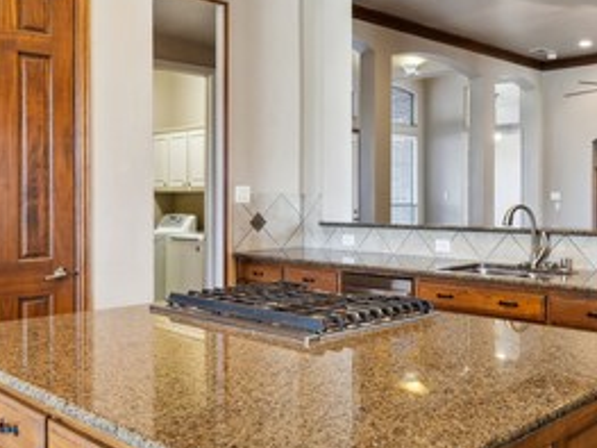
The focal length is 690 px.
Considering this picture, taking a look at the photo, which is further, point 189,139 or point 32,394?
point 189,139

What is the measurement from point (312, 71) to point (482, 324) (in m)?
3.30

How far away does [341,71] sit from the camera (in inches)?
195

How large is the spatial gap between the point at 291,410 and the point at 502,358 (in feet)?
1.84

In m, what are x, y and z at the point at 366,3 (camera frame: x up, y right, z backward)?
(2.21, 0.70, -6.90)

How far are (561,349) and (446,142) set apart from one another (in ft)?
29.3

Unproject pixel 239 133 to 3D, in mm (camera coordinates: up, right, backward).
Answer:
(599, -347, -4732)

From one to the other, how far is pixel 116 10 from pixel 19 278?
132 cm

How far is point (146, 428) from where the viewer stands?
4.04 feet

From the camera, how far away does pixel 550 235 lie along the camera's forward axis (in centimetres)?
351

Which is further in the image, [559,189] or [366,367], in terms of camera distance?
[559,189]

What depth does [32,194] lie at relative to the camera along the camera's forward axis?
342 cm

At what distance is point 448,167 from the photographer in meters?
10.2

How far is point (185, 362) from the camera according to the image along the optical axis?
5.54ft

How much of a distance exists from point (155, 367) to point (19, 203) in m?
1.98

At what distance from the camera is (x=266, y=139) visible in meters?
4.86

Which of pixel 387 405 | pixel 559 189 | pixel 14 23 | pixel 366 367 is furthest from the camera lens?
pixel 559 189

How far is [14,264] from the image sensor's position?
340 centimetres

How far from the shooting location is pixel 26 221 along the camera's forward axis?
3.41 m

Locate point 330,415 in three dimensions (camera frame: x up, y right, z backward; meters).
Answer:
(-0.33, 0.06, -1.23)

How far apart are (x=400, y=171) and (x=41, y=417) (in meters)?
9.30

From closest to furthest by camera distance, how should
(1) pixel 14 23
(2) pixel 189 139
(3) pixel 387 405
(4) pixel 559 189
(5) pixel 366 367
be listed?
(3) pixel 387 405 < (5) pixel 366 367 < (1) pixel 14 23 < (2) pixel 189 139 < (4) pixel 559 189

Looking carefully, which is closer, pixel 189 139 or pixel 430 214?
pixel 189 139
